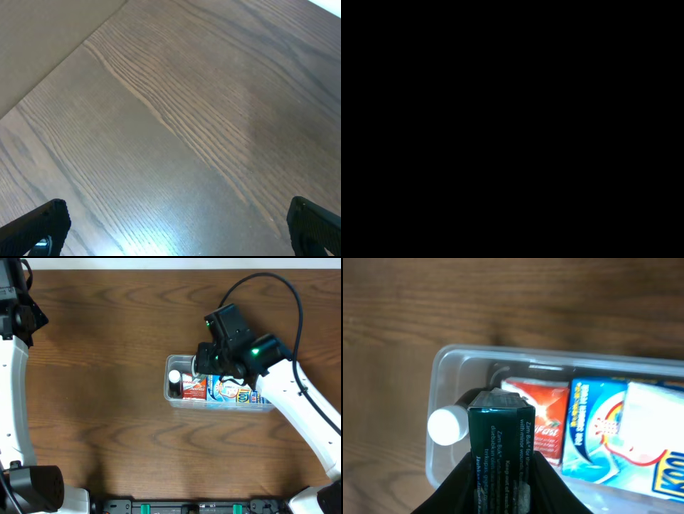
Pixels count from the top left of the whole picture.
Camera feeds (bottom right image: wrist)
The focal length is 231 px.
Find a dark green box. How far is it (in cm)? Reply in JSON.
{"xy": [499, 439], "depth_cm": 7.4}
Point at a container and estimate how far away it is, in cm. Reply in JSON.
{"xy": [490, 354], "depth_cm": 20.9}
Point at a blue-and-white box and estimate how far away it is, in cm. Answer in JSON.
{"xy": [594, 429], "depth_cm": 22.4}
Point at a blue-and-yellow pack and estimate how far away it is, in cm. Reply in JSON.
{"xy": [679, 467], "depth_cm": 20.4}
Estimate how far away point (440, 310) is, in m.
0.309
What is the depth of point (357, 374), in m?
0.362
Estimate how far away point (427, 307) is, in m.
0.315
